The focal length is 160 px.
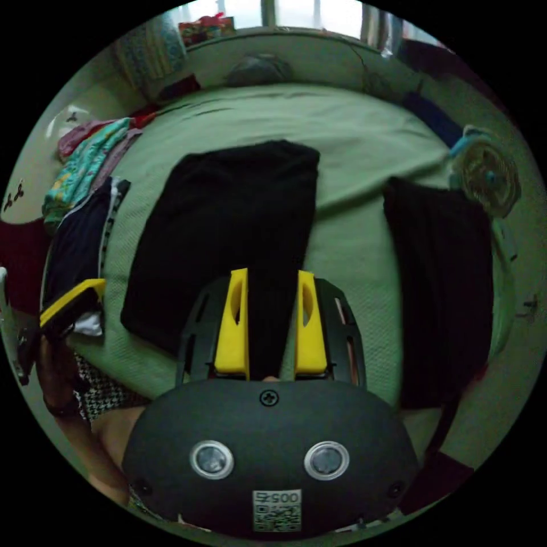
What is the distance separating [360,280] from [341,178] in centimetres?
19.3

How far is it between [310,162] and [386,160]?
0.22 meters

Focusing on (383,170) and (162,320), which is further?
(383,170)

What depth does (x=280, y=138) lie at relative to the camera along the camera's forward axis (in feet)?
0.92

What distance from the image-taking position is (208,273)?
8.16 inches

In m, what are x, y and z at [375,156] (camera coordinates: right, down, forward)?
(0.228, -0.275, 0.261)

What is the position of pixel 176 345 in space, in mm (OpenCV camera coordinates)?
(-143, 99, 193)

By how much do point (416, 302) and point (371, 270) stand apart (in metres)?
0.08

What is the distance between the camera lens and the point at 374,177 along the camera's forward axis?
228 millimetres

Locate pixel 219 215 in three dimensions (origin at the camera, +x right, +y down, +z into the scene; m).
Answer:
(-0.085, -0.094, 0.221)

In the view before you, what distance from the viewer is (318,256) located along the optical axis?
8.43 inches

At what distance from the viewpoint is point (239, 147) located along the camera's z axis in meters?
0.25

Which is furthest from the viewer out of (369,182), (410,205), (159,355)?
(369,182)

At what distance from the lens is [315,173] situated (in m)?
0.22

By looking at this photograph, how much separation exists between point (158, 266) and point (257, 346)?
19.4cm

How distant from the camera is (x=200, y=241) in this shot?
0.701ft

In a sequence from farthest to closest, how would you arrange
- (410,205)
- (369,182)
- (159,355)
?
(369,182), (159,355), (410,205)

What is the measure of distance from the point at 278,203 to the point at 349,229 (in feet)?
0.37

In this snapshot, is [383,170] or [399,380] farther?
[383,170]

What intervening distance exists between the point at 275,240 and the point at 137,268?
241 mm

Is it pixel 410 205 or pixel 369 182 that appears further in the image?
pixel 369 182

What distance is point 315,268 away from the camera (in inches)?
8.31

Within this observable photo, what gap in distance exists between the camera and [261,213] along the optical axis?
21.7 cm
